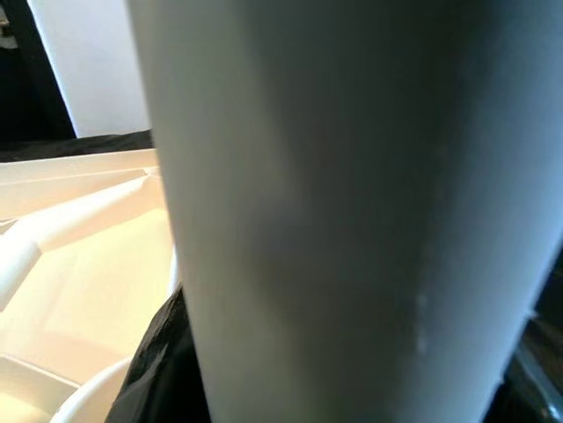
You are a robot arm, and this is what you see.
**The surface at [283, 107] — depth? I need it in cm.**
5.3 centimeters

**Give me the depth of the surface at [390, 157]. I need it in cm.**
4.7 centimeters

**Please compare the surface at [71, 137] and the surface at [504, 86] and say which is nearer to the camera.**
the surface at [504, 86]

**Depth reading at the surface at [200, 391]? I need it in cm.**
6.3 centimeters

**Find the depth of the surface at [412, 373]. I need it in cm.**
5.5 centimeters

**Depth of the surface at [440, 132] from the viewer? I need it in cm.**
4.6 centimeters

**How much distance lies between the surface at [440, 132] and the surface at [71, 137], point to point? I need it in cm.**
65.0 centimeters

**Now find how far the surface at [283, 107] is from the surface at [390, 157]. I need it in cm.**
1.7 centimeters

